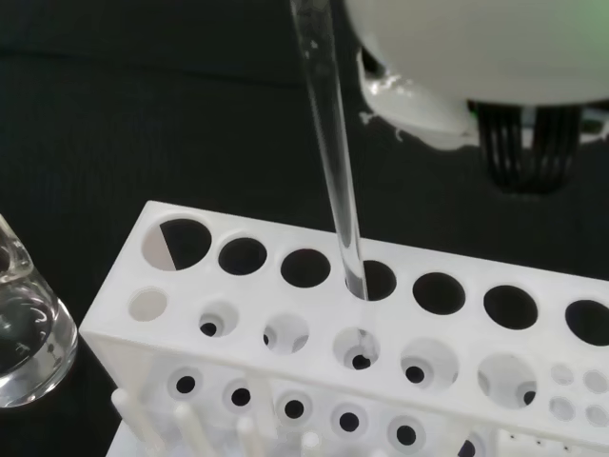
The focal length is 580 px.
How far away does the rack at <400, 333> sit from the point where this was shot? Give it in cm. 23.2 centimetres
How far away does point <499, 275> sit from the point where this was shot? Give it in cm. 24.7 centimetres
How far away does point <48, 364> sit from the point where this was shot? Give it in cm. 30.2 centimetres
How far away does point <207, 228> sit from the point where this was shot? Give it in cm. 26.8 centimetres
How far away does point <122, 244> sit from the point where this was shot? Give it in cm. 37.4 centimetres
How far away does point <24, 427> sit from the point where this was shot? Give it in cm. 30.2 centimetres
